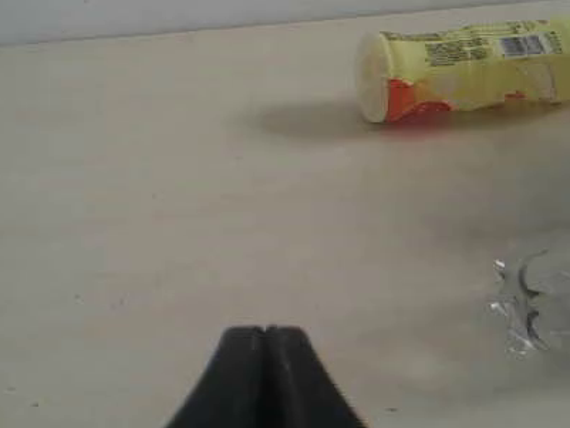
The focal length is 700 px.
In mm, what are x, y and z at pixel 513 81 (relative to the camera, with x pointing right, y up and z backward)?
(162, 94, -502)

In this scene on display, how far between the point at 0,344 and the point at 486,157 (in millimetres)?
330

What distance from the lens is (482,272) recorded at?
0.395 meters

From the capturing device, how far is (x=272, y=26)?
0.665m

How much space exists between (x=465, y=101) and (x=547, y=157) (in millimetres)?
68

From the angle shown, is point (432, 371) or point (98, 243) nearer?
point (432, 371)

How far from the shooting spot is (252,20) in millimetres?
662

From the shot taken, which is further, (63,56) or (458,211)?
(63,56)

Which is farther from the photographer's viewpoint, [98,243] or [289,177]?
[289,177]

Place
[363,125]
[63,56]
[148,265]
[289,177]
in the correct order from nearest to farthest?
[148,265] < [289,177] < [363,125] < [63,56]

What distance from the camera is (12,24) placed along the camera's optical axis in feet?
2.017

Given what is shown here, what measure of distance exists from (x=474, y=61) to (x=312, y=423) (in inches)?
17.51

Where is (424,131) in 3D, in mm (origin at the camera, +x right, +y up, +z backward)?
(102, 60, -514)

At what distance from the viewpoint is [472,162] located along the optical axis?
1.576ft

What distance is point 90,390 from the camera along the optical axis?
1.082 ft

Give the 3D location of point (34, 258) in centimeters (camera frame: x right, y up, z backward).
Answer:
(-14.5, -2.5, -40.2)

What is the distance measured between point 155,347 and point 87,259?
8.2cm

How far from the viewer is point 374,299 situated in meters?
0.377

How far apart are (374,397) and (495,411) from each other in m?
0.054

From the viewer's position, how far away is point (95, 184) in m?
0.460

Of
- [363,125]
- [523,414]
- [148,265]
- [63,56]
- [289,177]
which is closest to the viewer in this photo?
[523,414]

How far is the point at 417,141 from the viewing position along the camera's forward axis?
0.501 m

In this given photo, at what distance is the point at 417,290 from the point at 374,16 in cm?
38.0
